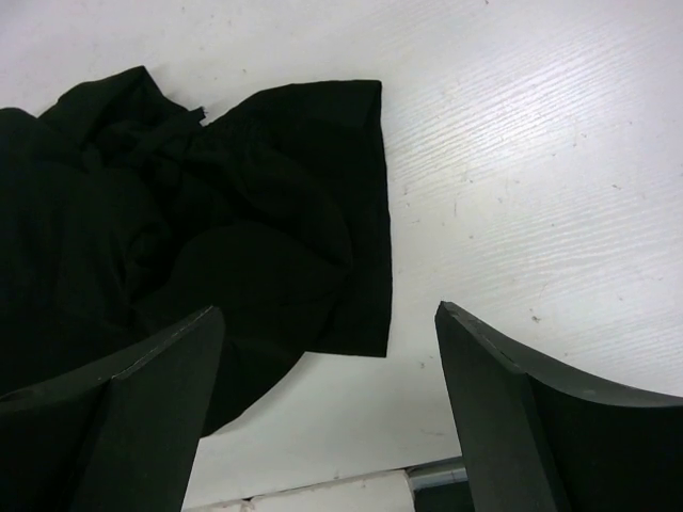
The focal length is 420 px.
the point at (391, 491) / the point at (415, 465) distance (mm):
30
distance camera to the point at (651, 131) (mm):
271
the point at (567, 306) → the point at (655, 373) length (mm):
69
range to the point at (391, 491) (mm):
332
